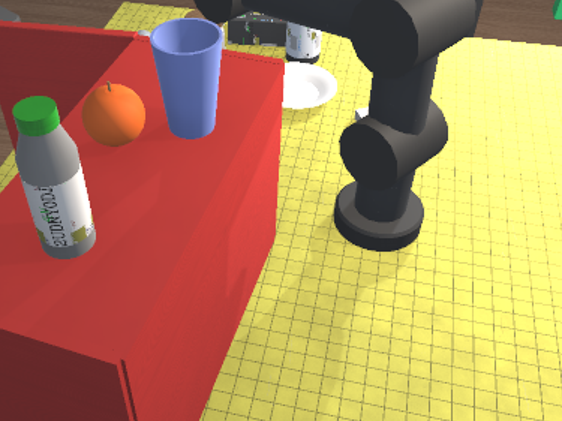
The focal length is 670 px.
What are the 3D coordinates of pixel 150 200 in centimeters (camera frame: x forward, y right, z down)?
(57.9, -11.5, -0.9)

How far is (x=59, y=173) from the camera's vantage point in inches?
18.37

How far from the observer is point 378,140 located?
81.9 centimetres

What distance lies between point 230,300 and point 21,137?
356mm

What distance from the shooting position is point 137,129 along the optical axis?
612 millimetres

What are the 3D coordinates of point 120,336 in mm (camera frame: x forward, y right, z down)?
(474, -116, 92)

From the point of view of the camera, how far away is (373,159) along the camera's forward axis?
0.841 meters

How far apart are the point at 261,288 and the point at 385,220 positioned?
0.196 metres

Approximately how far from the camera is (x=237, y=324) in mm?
822

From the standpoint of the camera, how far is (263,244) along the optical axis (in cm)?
86.7

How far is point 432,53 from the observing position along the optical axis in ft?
2.436

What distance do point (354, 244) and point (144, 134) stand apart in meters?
0.393

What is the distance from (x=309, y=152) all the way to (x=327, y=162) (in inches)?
1.47

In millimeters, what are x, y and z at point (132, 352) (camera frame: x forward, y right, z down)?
(472, -107, 103)

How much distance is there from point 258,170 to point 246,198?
0.043m

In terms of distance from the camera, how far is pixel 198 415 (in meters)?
0.727

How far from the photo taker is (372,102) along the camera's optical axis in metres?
0.824
